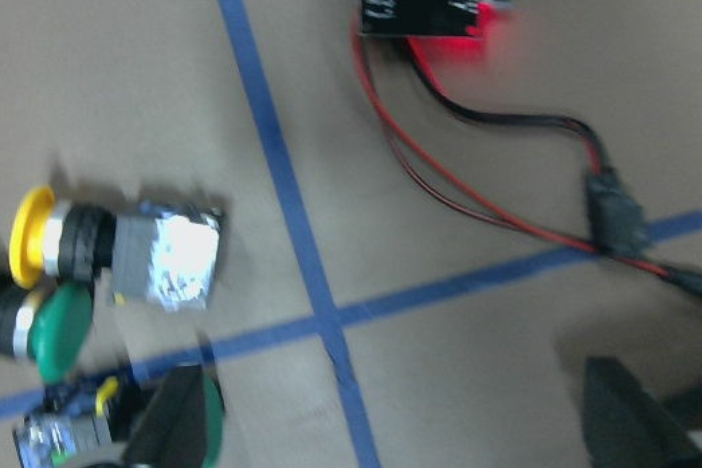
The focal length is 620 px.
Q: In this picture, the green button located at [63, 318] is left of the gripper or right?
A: left
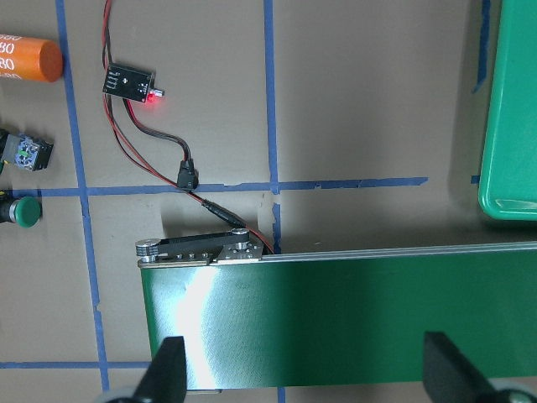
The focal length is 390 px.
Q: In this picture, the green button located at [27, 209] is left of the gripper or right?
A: left
